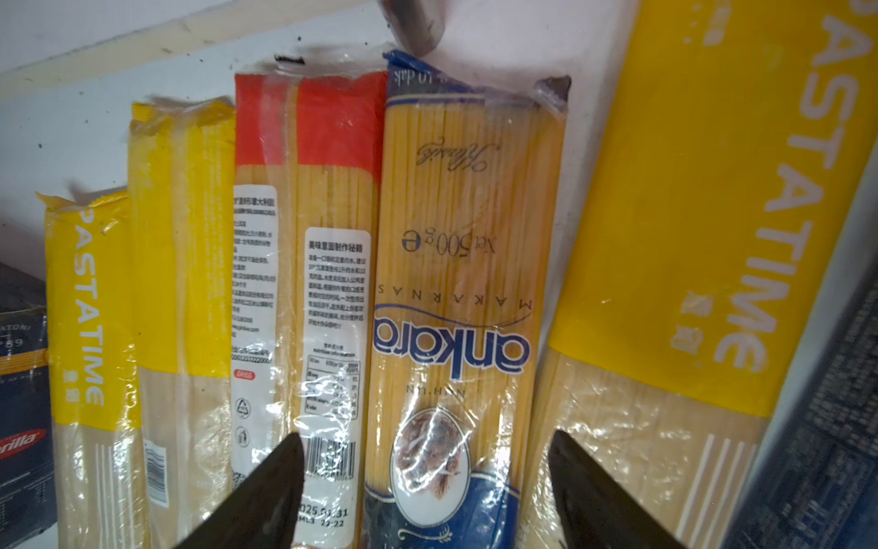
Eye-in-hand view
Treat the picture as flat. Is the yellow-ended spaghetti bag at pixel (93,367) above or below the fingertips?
above
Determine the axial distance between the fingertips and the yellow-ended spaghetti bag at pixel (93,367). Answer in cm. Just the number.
10.0
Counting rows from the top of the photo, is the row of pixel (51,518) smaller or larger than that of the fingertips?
larger
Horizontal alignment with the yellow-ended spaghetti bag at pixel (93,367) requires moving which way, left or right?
left
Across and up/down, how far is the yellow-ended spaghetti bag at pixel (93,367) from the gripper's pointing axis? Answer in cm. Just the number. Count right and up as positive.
-22.0, -5.9
